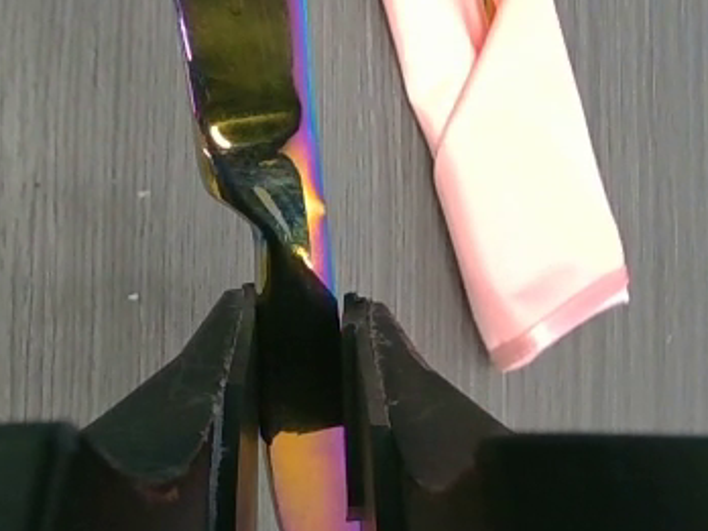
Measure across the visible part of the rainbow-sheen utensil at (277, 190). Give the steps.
Physical size: about 1.6 cm
Endpoints: (215, 197), (321, 186)
Size in the image = sqrt((321 - 215)^2 + (197 - 186)^2) = 107 px
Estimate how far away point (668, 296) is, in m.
0.39
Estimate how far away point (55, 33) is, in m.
0.26
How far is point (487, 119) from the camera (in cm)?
31.4
